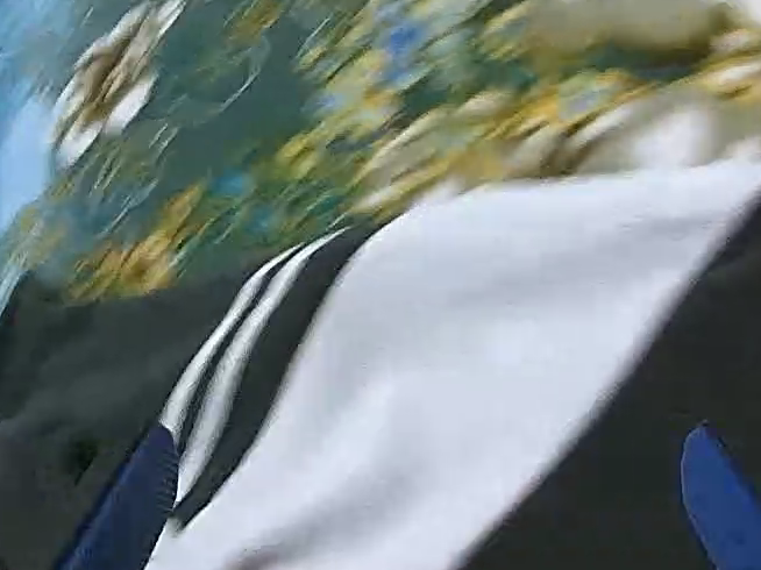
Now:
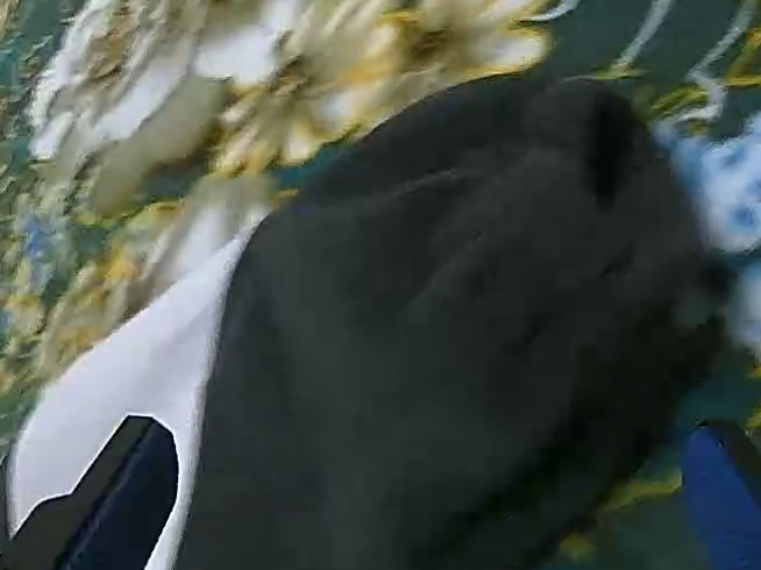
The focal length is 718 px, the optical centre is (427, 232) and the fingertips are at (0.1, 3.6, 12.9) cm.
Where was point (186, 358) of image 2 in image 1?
[669, 250]
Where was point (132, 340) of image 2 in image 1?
[584, 199]
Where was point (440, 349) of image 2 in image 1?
out of view
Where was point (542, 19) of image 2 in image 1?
out of view
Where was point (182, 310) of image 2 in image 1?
[677, 200]
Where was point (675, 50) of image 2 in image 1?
out of view
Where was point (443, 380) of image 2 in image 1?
out of view
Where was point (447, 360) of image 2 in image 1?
out of view
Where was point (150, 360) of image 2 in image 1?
[617, 230]
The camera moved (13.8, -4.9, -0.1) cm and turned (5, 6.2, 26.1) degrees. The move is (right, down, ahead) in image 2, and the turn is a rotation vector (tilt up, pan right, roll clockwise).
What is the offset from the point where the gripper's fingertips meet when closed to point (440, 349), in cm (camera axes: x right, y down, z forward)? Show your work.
In image 1: out of view, so can't triangulate
Depth by eye ≈ 16.2 cm
Right of the camera = (x − centre x) × depth ÷ focal length = (440 − 427) × 16.2 ÷ 718 = 0.3 cm
Down from the camera = (y − centre y) × depth ÷ focal length = (349 − 232) × 16.2 ÷ 718 = 2.6 cm
From the fingertips = (right, down, depth) − fingertips = (0.3, 2.6, 16.2) − (0.1, 3.6, 12.9) = (0.2, -1.0, 3.3) cm
Between the fingers? no
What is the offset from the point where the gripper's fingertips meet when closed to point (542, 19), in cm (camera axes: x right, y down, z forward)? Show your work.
In image 1: out of view, so can't triangulate
Depth by eye ≈ 21.1 cm
Right of the camera ≈ 3.5 cm
Down from the camera ≈ -6.5 cm
From the fingertips = (right, down, depth) − fingertips = (3.5, -6.5, 21.1) − (0.1, 3.6, 12.9) = (3.4, -10.1, 8.2) cm
Between the fingers? no
